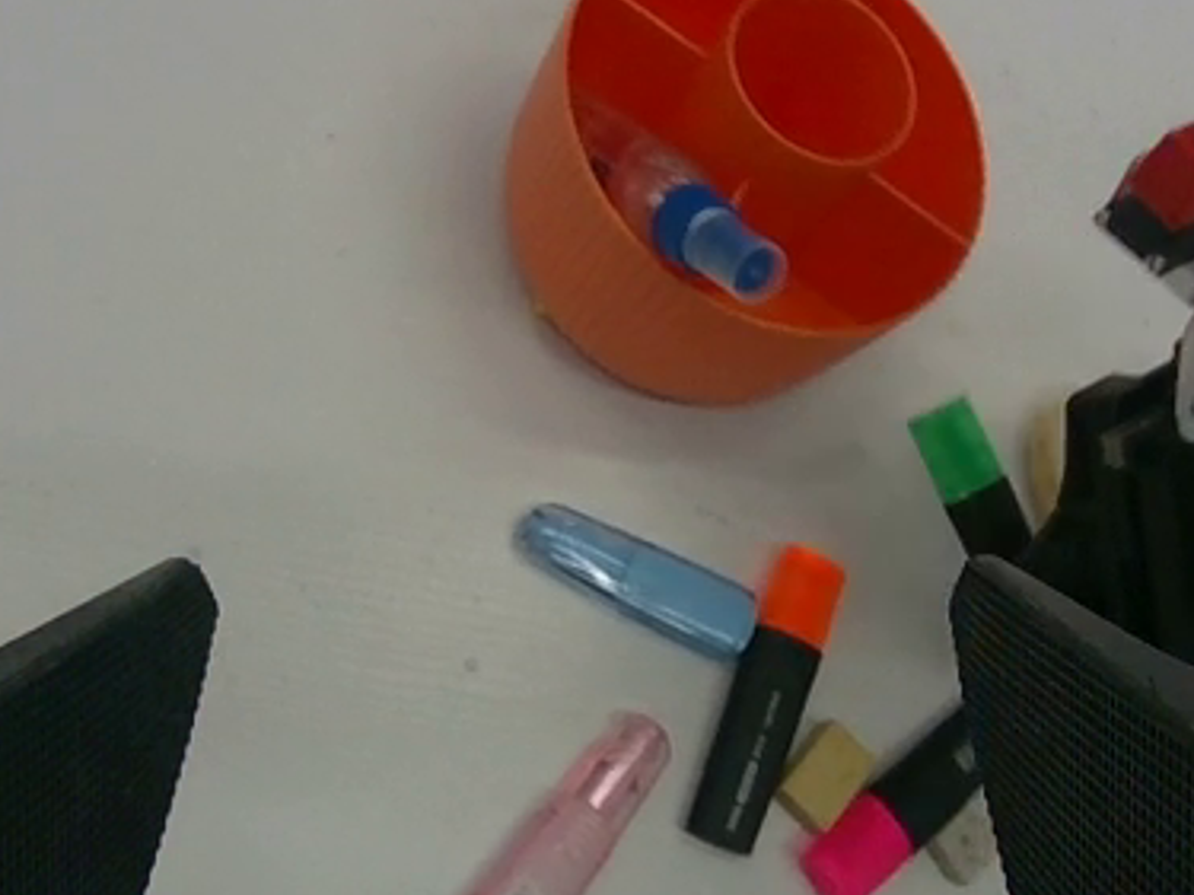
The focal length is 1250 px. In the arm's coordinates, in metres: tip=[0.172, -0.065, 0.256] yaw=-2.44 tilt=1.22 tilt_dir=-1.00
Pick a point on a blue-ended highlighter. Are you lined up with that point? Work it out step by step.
Blue-ended highlighter: at (695, 606)
Going straight down, the gripper lands at: (321, 812)
Offset right in the picture ≈ 0.115 m
Offset up in the picture ≈ 0.068 m
Picture right, in the arm's axes = (cos(yaw), sin(yaw)) = (cos(-2.44), sin(-2.44)) = (-0.764, -0.645)
Picture up, in the arm's axes = (-sin(yaw), cos(yaw)) = (0.645, -0.764)
Move = offset right · picture right + offset up · picture up = 0.115 · (-0.764, -0.645) + 0.068 · (0.645, -0.764) = (-0.044, -0.126) m
Goal = tip + move = (0.172, -0.065) + (-0.044, -0.126) = (0.128, -0.191) m
Length of the move = √((-0.044)² + (-0.126)²) = 0.133 m
Lined up (within 0.02 m)? 0.133 ≥ 0.02, so no
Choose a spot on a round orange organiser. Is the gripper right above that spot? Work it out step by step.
Round orange organiser: at (730, 33)
Going straight down, the gripper lands at: (321, 812)
Offset right in the picture ≈ 0.083 m
Offset up in the picture ≈ 0.208 m
Picture right, in the arm's axes = (cos(yaw), sin(yaw)) = (cos(-2.44), sin(-2.44)) = (-0.764, -0.645)
Picture up, in the arm's axes = (-sin(yaw), cos(yaw)) = (0.645, -0.764)
Move = offset right · picture right + offset up · picture up = 0.083 · (-0.764, -0.645) + 0.208 · (0.645, -0.764) = (0.071, -0.212) m
Goal = tip + move = (0.172, -0.065) + (0.071, -0.212) = (0.243, -0.277) m
Length of the move = √(0.071² + (-0.212)²) = 0.224 m
Lined up (within 0.02 m)? 0.224 ≥ 0.02, so no
